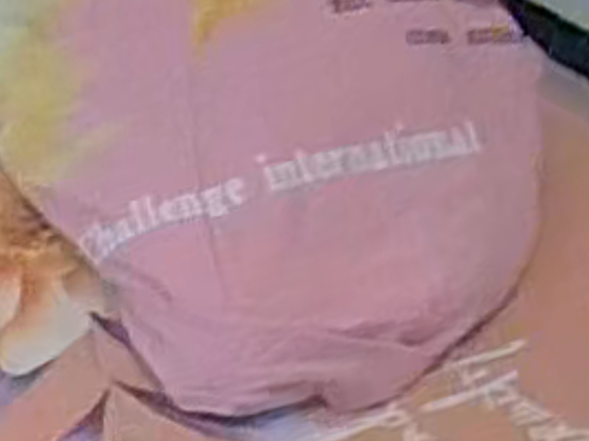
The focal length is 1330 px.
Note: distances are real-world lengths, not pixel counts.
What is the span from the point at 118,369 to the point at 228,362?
111 mm

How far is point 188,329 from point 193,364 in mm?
33

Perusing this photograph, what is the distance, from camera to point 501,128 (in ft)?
4.561

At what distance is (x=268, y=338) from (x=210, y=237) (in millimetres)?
112

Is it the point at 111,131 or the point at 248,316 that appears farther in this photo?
the point at 111,131

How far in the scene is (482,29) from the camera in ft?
4.751

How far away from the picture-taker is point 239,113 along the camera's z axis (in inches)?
52.34

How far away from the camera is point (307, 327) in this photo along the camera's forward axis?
1.260m

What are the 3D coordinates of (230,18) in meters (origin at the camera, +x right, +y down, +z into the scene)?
(-0.068, -0.215, 1.412)

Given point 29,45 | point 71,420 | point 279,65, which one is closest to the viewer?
point 71,420

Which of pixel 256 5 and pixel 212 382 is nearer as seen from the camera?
pixel 212 382

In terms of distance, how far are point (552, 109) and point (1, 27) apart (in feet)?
2.118

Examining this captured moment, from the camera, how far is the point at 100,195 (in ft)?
4.407

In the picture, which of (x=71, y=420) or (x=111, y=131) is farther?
(x=111, y=131)

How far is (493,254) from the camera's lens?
1358mm

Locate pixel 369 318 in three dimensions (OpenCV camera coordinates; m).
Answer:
(0.071, 0.094, 1.281)

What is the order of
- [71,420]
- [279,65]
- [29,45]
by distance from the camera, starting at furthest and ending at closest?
[29,45], [279,65], [71,420]

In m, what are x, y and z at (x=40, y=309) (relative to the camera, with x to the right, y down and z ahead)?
(-0.253, 0.089, 1.309)

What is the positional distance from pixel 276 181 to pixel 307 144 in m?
0.049

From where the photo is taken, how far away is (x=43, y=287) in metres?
1.329

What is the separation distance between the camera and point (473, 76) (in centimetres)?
141.6

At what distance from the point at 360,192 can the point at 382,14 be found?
0.677 feet

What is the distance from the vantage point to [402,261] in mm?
1320
